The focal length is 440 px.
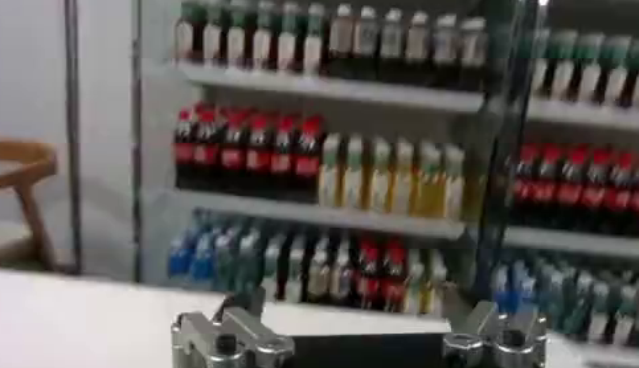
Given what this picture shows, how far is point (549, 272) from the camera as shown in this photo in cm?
128.1

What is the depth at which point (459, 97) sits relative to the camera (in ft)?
3.89

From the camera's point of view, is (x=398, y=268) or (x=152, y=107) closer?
(x=398, y=268)

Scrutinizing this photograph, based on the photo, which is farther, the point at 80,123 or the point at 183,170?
the point at 80,123

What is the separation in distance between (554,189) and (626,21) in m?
0.60

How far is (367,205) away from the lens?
1.28 m

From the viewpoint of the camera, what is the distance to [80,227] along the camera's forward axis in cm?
201.0

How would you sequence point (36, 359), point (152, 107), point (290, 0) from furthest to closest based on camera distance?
point (152, 107) → point (290, 0) → point (36, 359)

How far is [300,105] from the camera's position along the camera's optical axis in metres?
1.57

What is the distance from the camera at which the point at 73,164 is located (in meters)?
1.96

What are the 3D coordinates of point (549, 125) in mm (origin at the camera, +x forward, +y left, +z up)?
(1457, -787, 201)

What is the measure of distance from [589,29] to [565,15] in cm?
9.8

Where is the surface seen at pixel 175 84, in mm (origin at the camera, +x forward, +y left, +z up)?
(1834, 583, 403)

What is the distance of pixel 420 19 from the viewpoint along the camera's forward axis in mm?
1185

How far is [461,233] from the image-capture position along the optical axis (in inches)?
48.69

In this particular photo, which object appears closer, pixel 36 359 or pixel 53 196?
pixel 36 359

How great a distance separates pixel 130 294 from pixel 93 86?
161.1 centimetres

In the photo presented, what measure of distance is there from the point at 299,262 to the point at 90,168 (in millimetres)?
1185

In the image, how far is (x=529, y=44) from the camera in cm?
104.0

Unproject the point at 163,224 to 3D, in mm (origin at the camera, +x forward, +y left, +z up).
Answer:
(1910, 667, -175)

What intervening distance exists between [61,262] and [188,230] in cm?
101.4

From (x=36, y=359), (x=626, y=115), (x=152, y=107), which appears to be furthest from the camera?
(x=152, y=107)

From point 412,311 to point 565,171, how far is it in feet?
1.97
